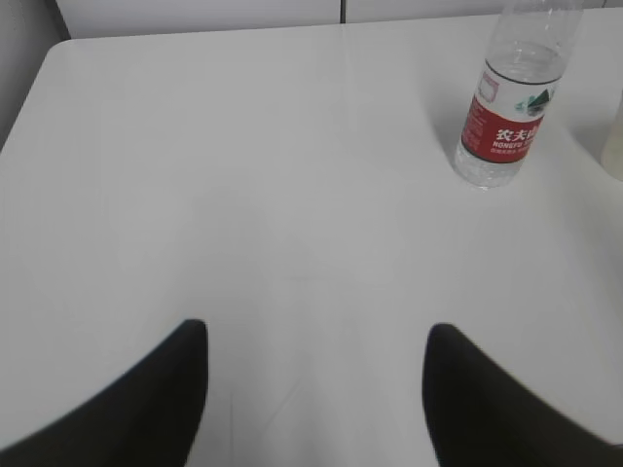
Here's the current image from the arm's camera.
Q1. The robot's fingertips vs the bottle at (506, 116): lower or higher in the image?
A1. lower

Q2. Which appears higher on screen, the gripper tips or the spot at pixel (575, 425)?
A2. the gripper tips

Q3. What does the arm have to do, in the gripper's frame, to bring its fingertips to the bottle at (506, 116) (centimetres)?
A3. 15.7 centimeters to the right, 0.8 centimeters up, 30.2 centimeters forward

